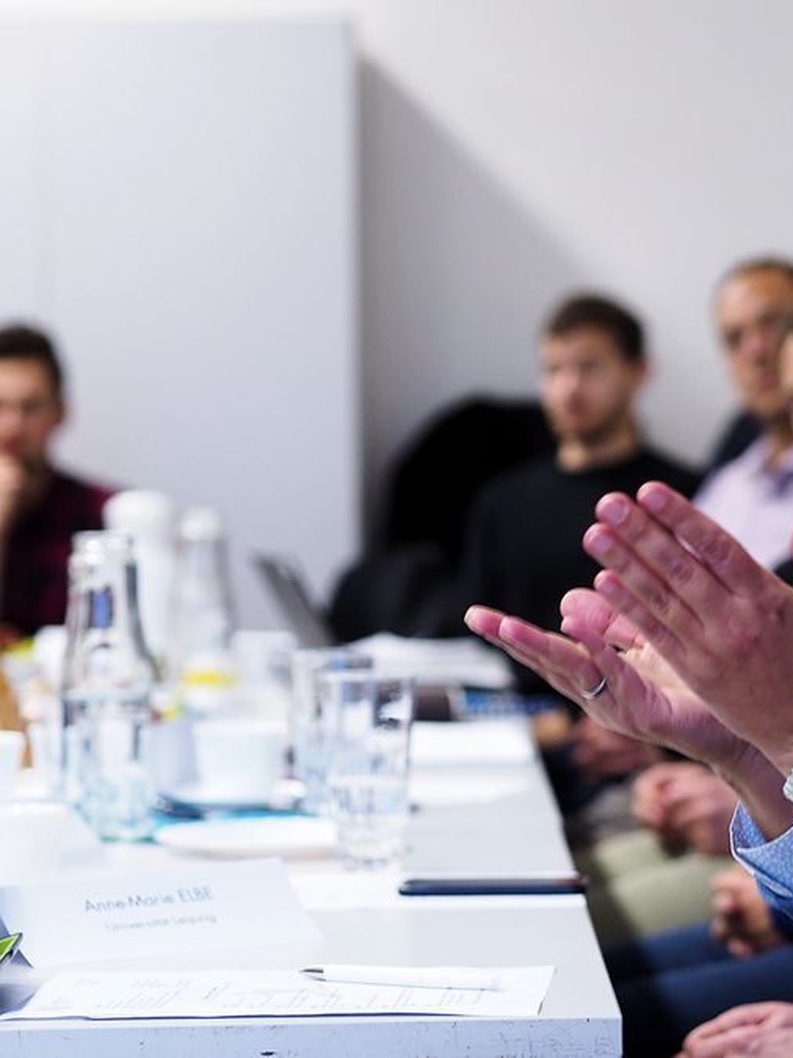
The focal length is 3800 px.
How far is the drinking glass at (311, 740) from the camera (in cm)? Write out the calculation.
Edge pixels: (361, 653), (308, 812)
Real size: about 13.3 cm
Apparent size = sqrt((361 - 308)^2 + (812 - 653)^2) = 168 px
Depth = focal length * real size / apparent size = 3800 * 13.3 / 168 = 300.8 cm
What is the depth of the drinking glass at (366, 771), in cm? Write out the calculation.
Edge pixels: (365, 673), (365, 870)
Real size: about 14.6 cm
Apparent size = 870 - 673 = 197 px
Depth = focal length * real size / apparent size = 3800 * 14.6 / 197 = 281.6 cm
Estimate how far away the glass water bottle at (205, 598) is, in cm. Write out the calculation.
Edge pixels: (201, 507), (206, 712)
Real size: about 20.8 cm
Apparent size = sqrt((206 - 201)^2 + (712 - 507)^2) = 205 px
Depth = focal length * real size / apparent size = 3800 * 20.8 / 205 = 385.6 cm
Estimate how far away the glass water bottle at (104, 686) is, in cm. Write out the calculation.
Edge pixels: (106, 531), (110, 839)
Real size: about 23.6 cm
Apparent size = sqrt((110 - 106)^2 + (839 - 531)^2) = 308 px
Depth = focal length * real size / apparent size = 3800 * 23.6 / 308 = 291.2 cm
